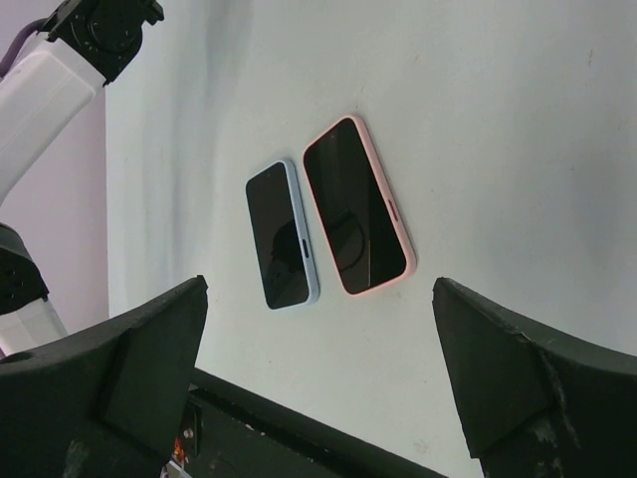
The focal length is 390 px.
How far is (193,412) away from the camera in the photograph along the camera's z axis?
1.742ft

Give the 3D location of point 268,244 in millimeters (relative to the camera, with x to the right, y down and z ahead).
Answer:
(-58, 3, 412)

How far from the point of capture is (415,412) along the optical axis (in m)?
0.308

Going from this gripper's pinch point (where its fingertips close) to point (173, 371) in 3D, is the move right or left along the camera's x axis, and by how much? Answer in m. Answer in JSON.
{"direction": "left", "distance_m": 0.044}

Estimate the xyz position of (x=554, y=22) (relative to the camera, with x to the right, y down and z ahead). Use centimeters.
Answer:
(14.2, -13.4, 23.5)

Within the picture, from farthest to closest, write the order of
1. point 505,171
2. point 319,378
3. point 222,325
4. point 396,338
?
point 222,325 > point 319,378 > point 396,338 > point 505,171

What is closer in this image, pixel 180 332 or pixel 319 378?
pixel 180 332

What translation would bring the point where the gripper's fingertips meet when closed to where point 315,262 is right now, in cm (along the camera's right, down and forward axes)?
(-0.7, 0.3, 23.0)

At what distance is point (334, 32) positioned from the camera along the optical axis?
1.172 ft

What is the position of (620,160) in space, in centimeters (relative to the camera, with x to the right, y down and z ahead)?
(16.6, -4.5, 21.5)

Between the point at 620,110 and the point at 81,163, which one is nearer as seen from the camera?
the point at 620,110

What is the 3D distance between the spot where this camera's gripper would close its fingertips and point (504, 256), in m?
0.164

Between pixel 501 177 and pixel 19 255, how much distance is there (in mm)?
417

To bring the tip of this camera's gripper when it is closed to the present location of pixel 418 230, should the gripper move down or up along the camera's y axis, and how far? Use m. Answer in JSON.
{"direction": "up", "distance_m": 0.026}

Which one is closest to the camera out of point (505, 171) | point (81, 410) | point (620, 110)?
point (81, 410)

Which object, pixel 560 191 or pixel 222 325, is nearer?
pixel 560 191

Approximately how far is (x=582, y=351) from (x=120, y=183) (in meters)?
0.781

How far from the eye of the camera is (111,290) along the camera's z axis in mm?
762

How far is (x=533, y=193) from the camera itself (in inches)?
9.66

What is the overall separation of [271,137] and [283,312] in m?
0.188

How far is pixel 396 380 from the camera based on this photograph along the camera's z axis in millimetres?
319

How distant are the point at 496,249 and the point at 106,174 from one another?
0.758 meters

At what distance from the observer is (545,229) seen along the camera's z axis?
0.792 ft

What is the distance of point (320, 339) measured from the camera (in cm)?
37.6

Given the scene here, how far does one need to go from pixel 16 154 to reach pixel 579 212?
44.6 centimetres

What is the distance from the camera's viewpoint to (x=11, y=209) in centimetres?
69.0

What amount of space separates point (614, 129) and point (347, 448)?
12.81 inches
